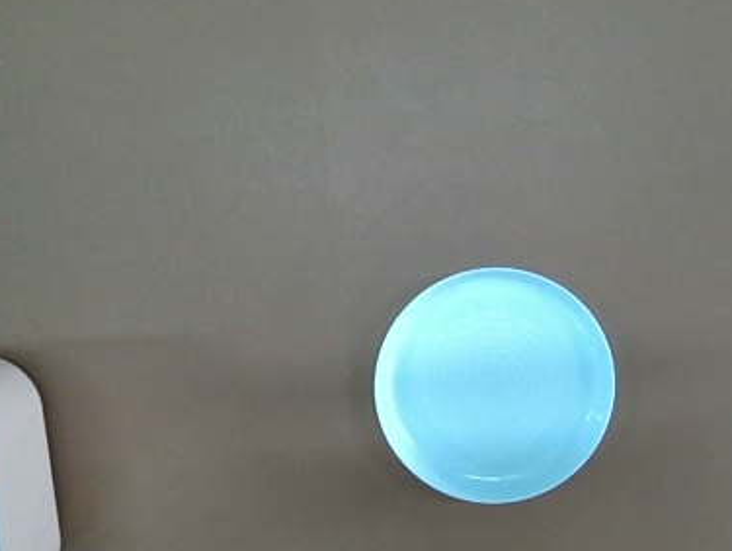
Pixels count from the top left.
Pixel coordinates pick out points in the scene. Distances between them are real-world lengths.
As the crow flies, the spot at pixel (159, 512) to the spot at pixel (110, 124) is 31 centimetres.
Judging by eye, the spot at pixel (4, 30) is 60 centimetres from the camera.
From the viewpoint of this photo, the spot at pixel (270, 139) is 59 centimetres away.
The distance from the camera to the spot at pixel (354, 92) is 58 centimetres.
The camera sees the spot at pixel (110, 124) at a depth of 59 centimetres.
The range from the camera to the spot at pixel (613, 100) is 57 centimetres.
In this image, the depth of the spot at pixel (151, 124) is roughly 59 centimetres.
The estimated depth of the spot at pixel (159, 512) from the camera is 61 centimetres.
